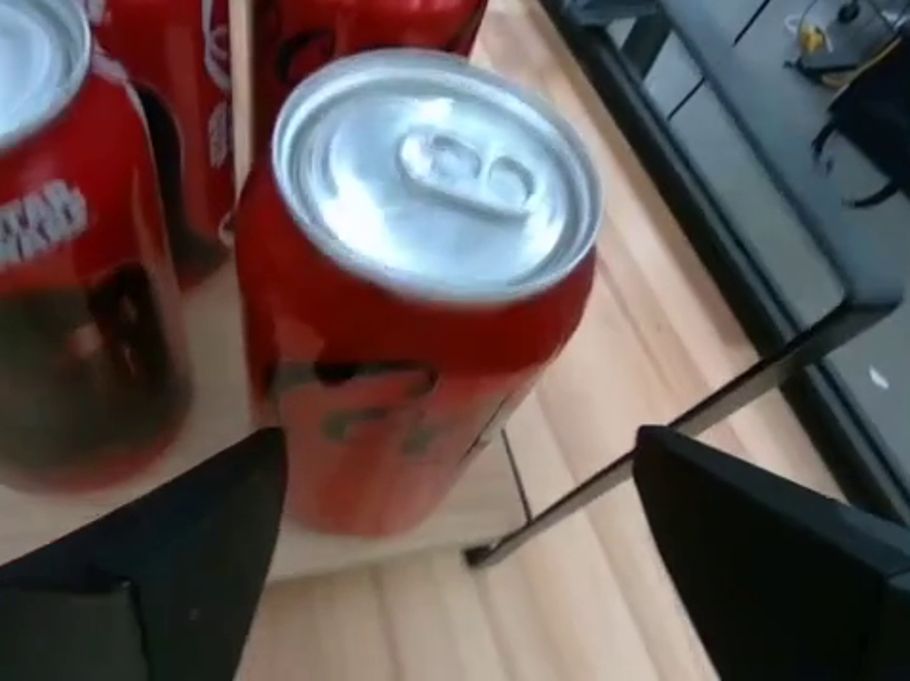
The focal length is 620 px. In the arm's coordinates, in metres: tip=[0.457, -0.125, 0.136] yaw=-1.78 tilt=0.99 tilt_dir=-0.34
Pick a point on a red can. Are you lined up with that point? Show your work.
Red can: pixel (427, 282)
Going straight down, the gripper lands at: (364, 611)
Gap right in the picture ≈ -0.014 m, after correcting for the viewing angle (in raw pixels, the point is right of the landing spot)
Gap up in the picture ≈ 0.012 m
Picture right, in the arm's axes = (cos(yaw), sin(yaw)) = (cos(-1.78), sin(-1.78)) = (-0.208, -0.978)
Picture up, in the arm's axes = (-sin(yaw), cos(yaw)) = (0.978, -0.208)
Move = gap right × picture right + gap up × picture up = -0.014 × (-0.208, -0.978) + 0.012 × (0.978, -0.208) = (0.015, 0.011) m
Goal = tip + move = (0.457, -0.125) + (0.015, 0.011) = (0.472, -0.114) m
Distance to move = √(0.015² + 0.011²) = 0.019 m
Lined up (within 0.02 m)? 0.019 < 0.02, so yes
